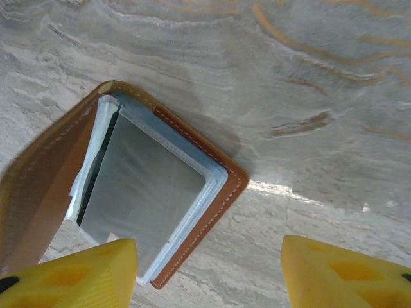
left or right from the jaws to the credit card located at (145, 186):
left
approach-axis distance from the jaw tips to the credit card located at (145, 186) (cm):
4.0
